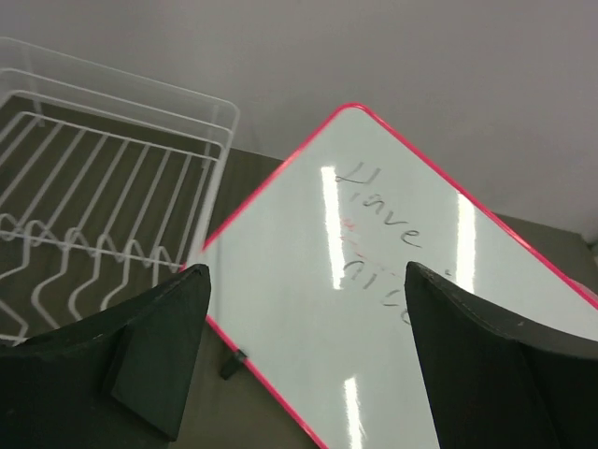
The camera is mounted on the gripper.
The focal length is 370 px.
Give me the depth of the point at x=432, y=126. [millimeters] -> Roughly 570 mm
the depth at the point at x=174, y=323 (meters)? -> Roughly 0.110 m
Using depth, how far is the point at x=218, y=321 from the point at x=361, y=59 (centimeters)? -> Roughly 38.0 cm
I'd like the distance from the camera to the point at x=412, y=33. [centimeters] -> Roughly 45.5 cm
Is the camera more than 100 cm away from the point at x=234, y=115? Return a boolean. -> False
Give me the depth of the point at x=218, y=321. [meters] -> Roughly 0.406 m
